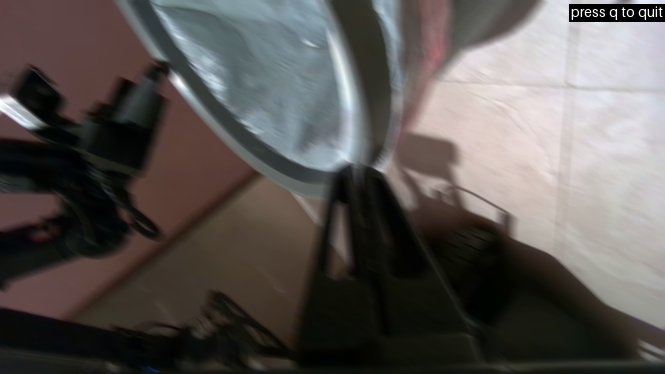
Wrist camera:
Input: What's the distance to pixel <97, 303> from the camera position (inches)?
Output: Close to 28.5 in.
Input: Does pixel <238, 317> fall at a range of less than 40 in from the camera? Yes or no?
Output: Yes
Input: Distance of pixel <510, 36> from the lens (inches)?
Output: 14.1 in.
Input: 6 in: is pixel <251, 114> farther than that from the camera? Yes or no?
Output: Yes
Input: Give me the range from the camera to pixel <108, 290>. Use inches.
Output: About 28.3 in.
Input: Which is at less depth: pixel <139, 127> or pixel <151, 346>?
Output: Pixel <139, 127> sits closer.
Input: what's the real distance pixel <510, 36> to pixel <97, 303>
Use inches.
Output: 35.1 in or so.
